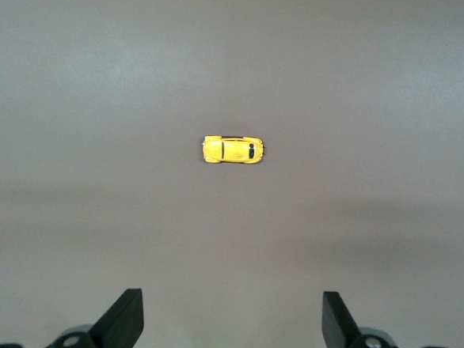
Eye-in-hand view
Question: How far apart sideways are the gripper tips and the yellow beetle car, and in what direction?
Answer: Left by 23 mm.

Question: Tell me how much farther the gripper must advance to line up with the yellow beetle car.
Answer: Approximately 370 mm.

